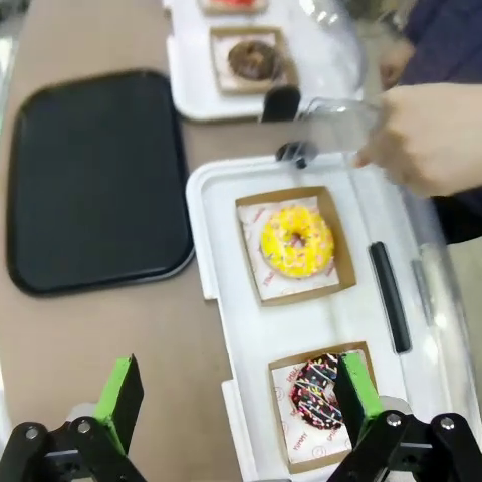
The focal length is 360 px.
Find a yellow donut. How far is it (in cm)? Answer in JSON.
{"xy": [288, 226], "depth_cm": 44.9}
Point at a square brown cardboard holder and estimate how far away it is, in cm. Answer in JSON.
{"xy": [342, 260], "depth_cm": 46.6}
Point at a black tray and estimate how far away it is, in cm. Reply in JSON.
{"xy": [96, 216], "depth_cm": 45.0}
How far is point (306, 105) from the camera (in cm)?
54.3
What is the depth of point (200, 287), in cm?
45.0
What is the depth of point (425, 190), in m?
0.248
